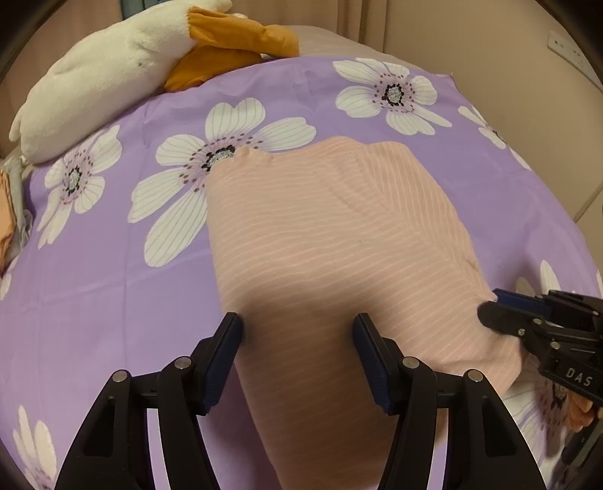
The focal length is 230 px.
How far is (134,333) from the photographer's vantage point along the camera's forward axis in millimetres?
139

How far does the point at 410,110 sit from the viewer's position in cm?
33.0

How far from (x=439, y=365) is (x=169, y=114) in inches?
16.39

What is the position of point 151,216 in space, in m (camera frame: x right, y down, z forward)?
(-0.152, -0.043, 0.199)

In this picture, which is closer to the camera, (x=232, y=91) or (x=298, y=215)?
(x=298, y=215)

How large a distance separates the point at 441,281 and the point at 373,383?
89 millimetres

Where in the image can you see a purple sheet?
(94,264)

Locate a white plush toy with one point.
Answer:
(102, 75)

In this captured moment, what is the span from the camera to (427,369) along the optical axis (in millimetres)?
68

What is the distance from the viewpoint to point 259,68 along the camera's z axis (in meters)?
0.272

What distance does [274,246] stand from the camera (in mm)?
135

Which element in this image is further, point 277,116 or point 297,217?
point 277,116

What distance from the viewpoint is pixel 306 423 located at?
90 millimetres

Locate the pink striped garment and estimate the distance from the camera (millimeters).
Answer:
[339, 245], 141 millimeters

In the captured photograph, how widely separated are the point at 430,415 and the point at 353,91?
16.42 inches

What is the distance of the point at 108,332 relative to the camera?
0.137 m

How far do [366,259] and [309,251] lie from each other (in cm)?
3.6

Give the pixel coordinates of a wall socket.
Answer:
[565,49]

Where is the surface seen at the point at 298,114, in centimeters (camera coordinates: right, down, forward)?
(-0.3, -21.3, 29.5)

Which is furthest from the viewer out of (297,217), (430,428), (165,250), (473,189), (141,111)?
(141,111)

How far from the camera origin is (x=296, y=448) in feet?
0.276
